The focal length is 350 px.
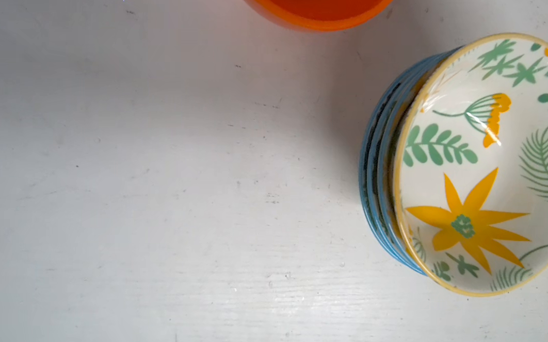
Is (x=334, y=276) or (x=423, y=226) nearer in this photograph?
(x=423, y=226)

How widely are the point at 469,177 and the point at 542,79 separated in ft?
0.208

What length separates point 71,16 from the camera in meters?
0.204

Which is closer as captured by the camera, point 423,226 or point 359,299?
point 423,226

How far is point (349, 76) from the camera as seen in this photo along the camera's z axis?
0.238 m

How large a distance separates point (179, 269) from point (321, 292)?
0.099 metres

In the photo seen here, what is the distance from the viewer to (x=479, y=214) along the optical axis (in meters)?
0.205

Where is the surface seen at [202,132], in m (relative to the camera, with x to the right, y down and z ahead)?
(-0.043, -0.022, 0.221)

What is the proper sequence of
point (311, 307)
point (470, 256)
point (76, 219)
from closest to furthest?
point (470, 256), point (76, 219), point (311, 307)

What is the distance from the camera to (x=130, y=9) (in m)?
0.209

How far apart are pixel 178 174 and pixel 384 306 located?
0.580 ft

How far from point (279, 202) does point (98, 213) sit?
108 millimetres

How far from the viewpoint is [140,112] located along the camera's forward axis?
0.213m

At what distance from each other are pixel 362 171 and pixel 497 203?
0.095 m

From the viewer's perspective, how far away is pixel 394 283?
10.12 inches

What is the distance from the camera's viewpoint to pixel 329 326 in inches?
9.75

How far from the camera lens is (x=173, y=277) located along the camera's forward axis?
8.76 inches

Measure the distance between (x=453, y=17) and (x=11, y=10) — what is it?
0.272 metres

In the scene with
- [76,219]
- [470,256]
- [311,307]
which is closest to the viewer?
[470,256]

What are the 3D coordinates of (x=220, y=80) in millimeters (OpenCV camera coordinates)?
(-32, -51, 221)

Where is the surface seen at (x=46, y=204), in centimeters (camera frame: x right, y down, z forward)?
(-12.5, 1.8, 20.6)

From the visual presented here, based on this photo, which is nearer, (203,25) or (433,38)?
(203,25)

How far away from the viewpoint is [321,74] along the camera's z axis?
0.234m
